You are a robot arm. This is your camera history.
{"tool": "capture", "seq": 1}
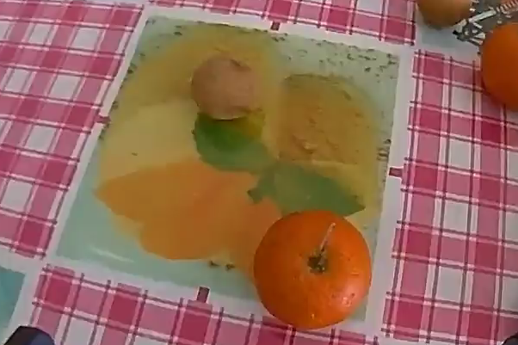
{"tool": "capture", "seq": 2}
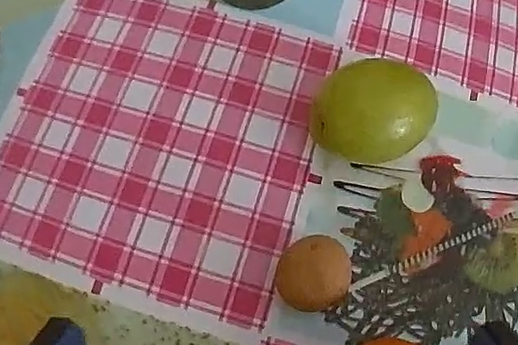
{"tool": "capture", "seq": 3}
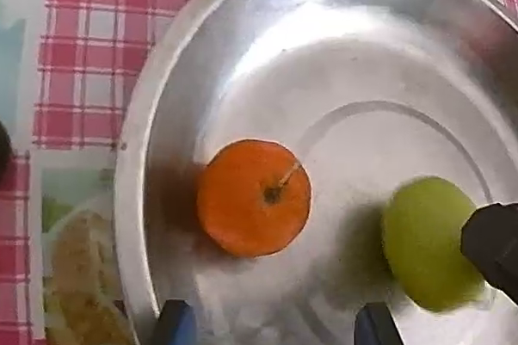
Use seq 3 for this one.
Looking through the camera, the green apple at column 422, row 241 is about 0.180 m away.
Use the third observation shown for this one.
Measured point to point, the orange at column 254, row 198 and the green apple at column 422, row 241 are 0.064 m apart.
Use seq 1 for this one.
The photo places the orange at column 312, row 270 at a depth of 0.155 m.
